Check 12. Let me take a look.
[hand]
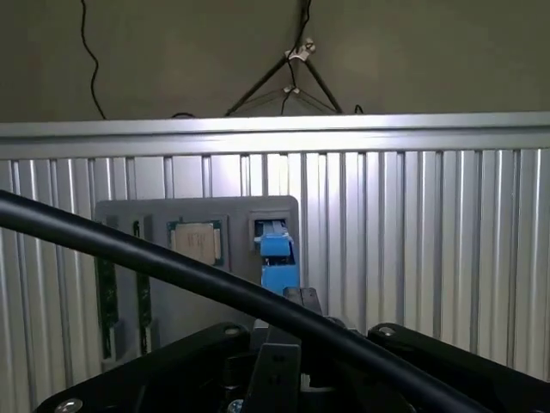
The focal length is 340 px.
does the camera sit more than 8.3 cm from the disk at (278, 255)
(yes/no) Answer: yes
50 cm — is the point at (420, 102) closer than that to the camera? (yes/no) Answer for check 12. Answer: no
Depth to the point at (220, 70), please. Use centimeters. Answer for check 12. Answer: about 114.8 cm
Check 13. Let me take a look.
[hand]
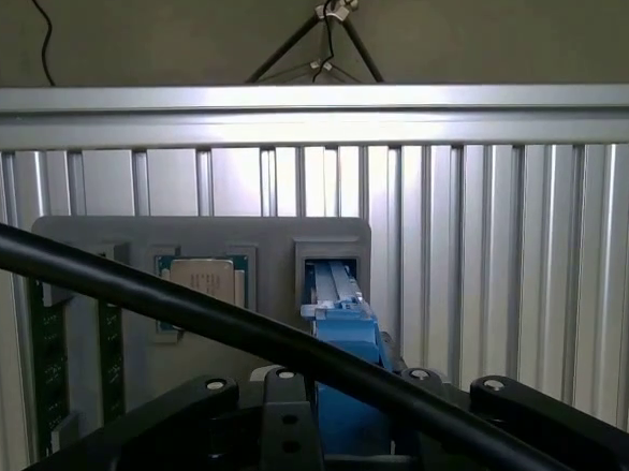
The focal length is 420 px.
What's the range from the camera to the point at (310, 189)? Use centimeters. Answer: about 26.5 cm
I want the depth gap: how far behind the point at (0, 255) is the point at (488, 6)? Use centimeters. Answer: about 101.9 cm
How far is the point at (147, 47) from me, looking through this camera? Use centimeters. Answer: about 103.6 cm
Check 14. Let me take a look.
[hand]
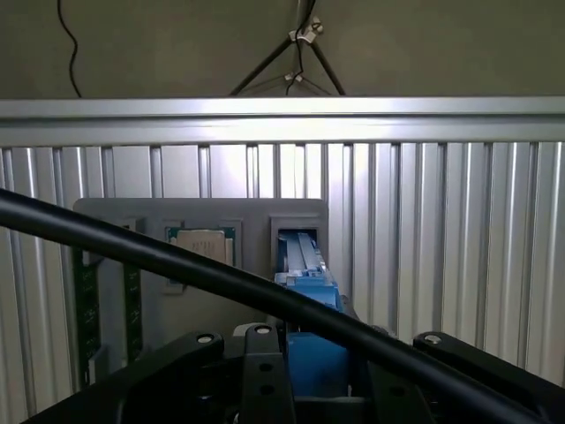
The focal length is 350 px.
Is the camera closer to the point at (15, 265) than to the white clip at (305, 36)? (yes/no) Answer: yes
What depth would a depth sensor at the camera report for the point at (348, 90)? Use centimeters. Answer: about 110.0 cm
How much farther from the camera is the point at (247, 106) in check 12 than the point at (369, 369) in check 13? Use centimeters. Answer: 100.3 cm
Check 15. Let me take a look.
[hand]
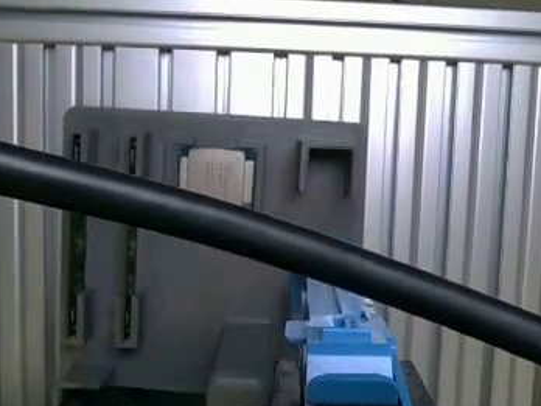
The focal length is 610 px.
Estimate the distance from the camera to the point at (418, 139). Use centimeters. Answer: about 43.0 cm
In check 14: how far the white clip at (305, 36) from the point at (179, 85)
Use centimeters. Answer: about 50.2 cm
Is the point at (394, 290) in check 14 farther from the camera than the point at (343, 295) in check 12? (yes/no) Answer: no
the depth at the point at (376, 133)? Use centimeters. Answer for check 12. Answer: about 34.6 cm
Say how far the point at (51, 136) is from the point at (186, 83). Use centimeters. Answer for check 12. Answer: about 88.6 cm
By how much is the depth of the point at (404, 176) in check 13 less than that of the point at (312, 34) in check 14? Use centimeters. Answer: 46.3 cm
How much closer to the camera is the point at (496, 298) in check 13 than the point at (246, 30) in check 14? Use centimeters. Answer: 79.1 cm
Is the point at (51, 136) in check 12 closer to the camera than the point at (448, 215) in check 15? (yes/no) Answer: yes
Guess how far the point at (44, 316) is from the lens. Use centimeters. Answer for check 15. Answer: about 43.6 cm
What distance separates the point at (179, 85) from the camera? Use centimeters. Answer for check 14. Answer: about 107.0 cm
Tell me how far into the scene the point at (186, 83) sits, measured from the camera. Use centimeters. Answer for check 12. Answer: about 114.9 cm
